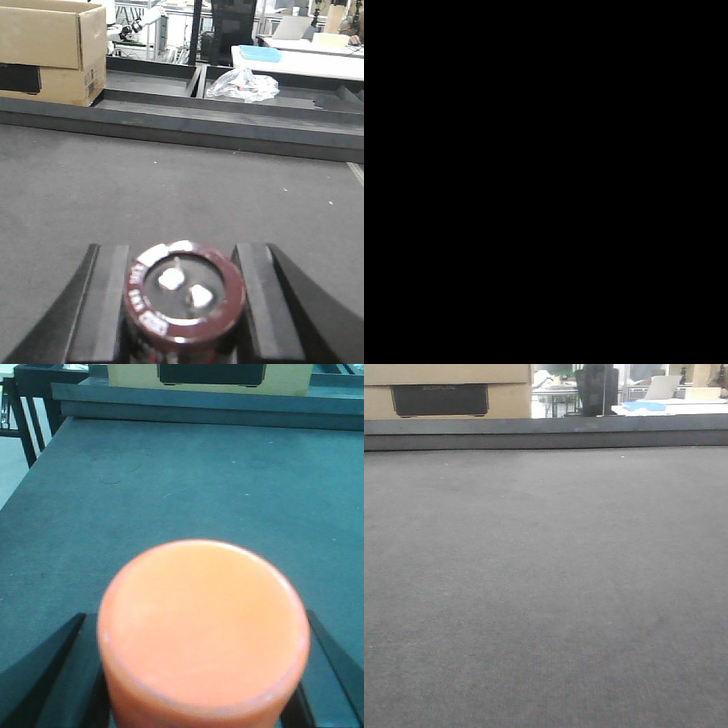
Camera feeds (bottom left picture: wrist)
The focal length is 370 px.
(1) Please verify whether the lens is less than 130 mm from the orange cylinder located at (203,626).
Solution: yes
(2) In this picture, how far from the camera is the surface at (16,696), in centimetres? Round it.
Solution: roughly 8 cm
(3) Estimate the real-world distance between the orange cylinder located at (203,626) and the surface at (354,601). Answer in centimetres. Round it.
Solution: roughly 47 cm
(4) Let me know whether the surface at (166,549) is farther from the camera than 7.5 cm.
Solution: yes
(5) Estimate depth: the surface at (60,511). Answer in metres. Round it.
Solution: roughly 0.63 m
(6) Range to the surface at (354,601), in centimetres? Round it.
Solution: roughly 50 cm
